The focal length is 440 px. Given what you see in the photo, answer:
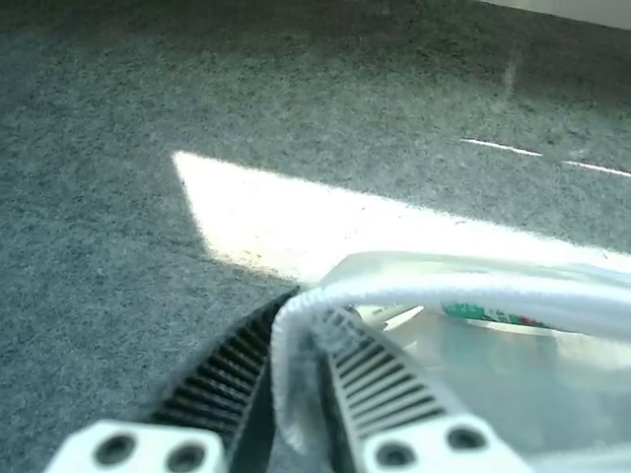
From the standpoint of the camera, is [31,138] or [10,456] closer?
[10,456]

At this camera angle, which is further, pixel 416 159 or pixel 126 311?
pixel 416 159

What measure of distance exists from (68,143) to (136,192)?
60mm

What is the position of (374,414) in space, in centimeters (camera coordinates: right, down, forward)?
(1.2, 3.4, 8.6)

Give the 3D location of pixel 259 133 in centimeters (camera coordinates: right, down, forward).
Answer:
(-3.6, -6.8, 29.7)

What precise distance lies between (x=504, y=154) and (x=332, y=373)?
0.807 ft

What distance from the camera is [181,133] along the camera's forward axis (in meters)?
0.296

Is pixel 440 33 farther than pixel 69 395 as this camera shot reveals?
Yes

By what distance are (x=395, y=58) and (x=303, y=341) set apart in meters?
0.274

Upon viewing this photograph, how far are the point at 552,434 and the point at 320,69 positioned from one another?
26.3 centimetres

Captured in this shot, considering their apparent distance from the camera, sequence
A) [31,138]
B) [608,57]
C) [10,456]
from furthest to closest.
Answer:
[608,57]
[31,138]
[10,456]

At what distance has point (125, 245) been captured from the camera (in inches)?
10.46

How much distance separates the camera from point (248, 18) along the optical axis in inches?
13.14

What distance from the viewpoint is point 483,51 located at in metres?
0.326

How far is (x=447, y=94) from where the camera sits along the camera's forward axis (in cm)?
31.1

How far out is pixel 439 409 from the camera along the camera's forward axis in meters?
0.085

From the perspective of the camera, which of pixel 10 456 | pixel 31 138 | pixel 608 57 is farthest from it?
pixel 608 57

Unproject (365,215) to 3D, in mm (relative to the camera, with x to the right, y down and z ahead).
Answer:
(32, -13, 276)

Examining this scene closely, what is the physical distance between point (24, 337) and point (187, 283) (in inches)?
3.59

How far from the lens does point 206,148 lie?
292mm

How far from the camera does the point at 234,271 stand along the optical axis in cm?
26.1

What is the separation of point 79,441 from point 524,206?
27.3cm

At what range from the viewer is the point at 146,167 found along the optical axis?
0.937 ft
